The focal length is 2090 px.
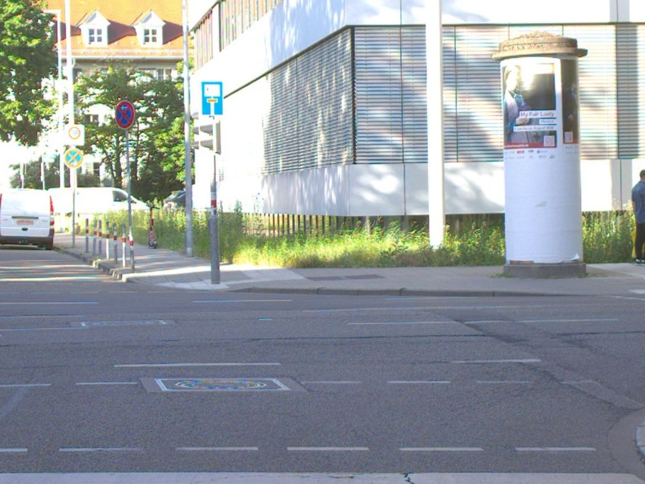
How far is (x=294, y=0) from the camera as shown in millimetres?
61971

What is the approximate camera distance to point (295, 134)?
6195 centimetres

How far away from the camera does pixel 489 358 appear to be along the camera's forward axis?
19.3m

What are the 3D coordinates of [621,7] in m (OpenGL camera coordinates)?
(6.80, 5.29, -47.60)

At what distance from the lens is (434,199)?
47127 mm

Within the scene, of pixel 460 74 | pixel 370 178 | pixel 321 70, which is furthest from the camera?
pixel 321 70

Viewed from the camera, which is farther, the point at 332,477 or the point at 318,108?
the point at 318,108

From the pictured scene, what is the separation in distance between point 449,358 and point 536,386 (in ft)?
7.94

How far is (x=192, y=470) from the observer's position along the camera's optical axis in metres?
11.8

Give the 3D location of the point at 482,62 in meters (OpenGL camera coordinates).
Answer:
(3.61, 4.04, -47.32)

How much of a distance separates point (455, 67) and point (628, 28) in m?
6.33

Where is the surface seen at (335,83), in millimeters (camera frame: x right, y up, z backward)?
(331, 4007, -53109)

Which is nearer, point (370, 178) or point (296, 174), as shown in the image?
point (370, 178)

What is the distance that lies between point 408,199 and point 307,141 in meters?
12.3

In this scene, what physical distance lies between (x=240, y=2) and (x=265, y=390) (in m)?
63.8

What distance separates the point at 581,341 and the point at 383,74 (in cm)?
2606

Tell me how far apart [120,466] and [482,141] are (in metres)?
35.9

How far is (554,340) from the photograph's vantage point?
70.5ft

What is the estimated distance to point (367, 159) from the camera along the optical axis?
47608 millimetres

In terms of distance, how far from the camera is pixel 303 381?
56.2 feet

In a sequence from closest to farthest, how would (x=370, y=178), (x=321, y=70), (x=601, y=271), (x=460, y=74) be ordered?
(x=601, y=271), (x=460, y=74), (x=370, y=178), (x=321, y=70)

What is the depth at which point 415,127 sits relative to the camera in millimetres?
47191

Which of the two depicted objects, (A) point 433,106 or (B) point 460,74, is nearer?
(B) point 460,74
